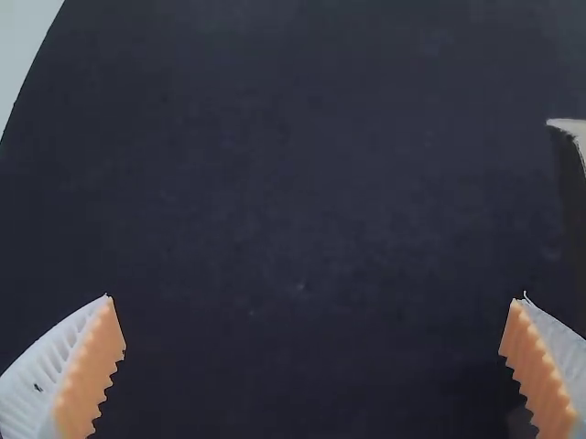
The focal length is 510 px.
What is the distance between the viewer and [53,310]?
31.3 centimetres

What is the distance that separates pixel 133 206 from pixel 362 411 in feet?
0.729

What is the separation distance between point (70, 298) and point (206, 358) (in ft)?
0.372

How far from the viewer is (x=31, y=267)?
0.332 meters

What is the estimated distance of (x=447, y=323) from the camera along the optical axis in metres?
0.313

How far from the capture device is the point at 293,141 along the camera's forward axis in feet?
1.293

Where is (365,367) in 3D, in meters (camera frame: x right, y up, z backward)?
(0.030, -0.085, -0.298)

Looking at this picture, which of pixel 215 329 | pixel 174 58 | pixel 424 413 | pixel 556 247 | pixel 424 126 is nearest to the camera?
pixel 424 413

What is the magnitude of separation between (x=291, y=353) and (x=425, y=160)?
183mm

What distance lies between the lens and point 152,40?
47.5cm

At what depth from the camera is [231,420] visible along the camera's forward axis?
0.279 metres

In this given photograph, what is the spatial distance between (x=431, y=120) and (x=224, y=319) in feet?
0.772

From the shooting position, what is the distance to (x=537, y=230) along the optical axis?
13.81 inches

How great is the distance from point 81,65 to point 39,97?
5.8 cm

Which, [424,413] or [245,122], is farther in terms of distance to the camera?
[245,122]

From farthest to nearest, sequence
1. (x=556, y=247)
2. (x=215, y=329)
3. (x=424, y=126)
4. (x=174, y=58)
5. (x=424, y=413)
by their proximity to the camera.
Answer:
(x=174, y=58) > (x=424, y=126) > (x=556, y=247) > (x=215, y=329) > (x=424, y=413)

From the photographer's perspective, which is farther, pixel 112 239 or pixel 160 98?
pixel 160 98

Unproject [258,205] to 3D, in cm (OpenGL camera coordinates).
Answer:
(-4.1, 1.7, -36.1)

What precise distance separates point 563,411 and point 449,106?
364mm

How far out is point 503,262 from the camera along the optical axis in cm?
33.6

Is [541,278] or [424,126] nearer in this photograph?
[541,278]

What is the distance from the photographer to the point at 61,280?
1.071ft

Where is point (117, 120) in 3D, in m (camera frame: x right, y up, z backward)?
(-0.177, 0.097, -0.411)
